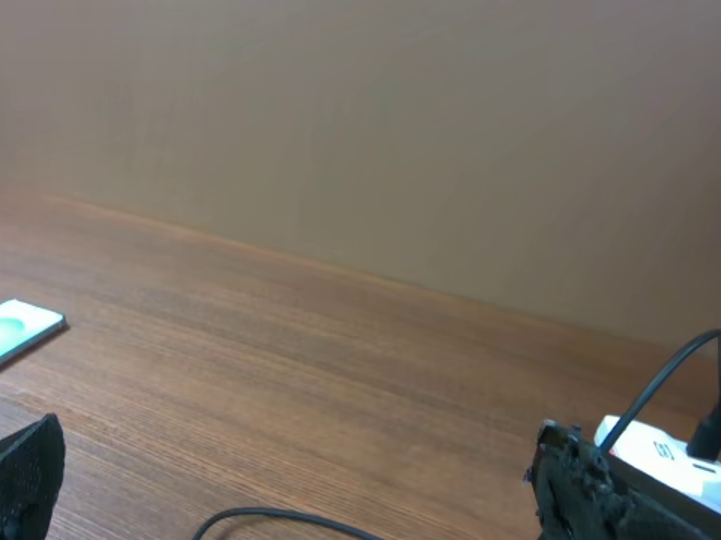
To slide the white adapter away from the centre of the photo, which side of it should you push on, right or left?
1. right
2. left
2. left
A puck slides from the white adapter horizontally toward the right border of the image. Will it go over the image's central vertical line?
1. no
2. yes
1. no
